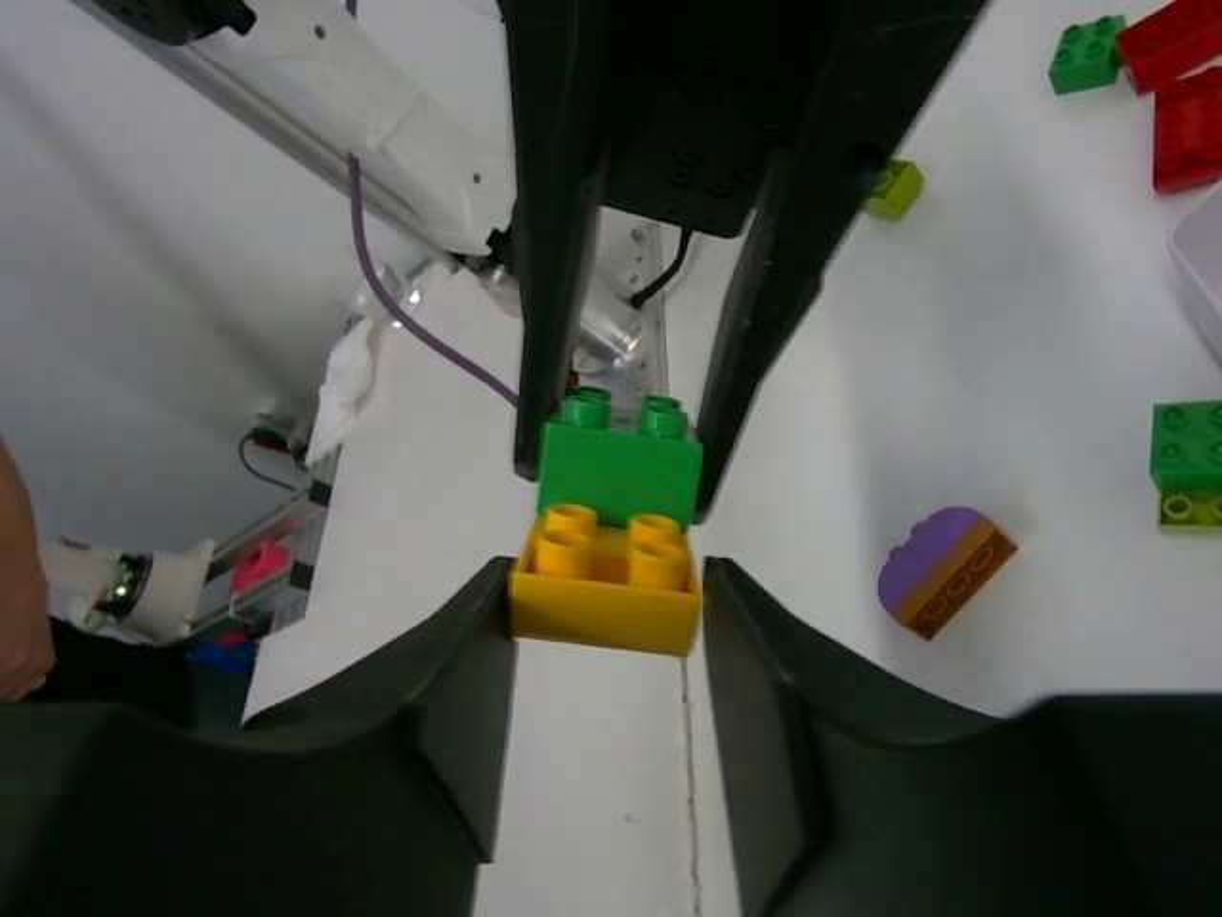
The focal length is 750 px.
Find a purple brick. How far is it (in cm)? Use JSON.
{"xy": [940, 533], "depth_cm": 35.5}
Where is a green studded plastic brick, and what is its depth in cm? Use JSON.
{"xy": [621, 463], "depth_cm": 14.9}
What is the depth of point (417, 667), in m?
0.090
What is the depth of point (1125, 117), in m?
0.410
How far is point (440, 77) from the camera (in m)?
0.811
